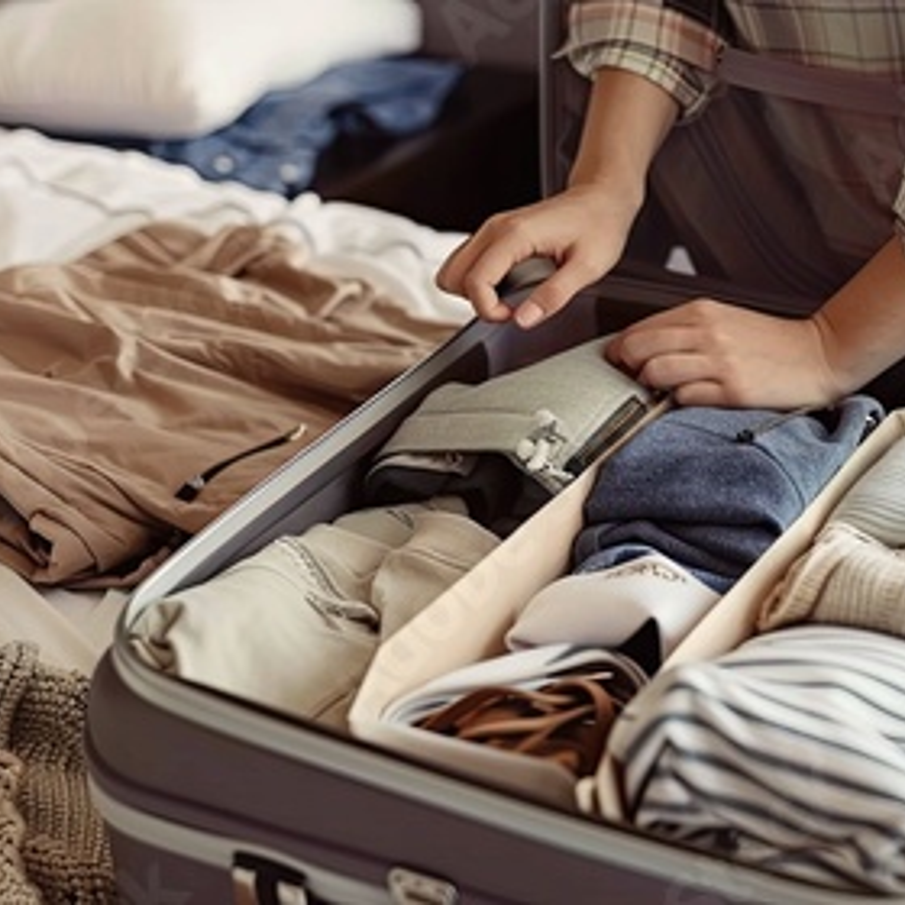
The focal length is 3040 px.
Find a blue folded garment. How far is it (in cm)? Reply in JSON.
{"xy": [318, 121], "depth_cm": 335.6}
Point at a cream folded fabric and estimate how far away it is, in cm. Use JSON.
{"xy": [311, 606], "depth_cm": 179.3}
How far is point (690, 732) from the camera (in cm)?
159.7
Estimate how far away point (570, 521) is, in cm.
187.5
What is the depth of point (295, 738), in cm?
164.3
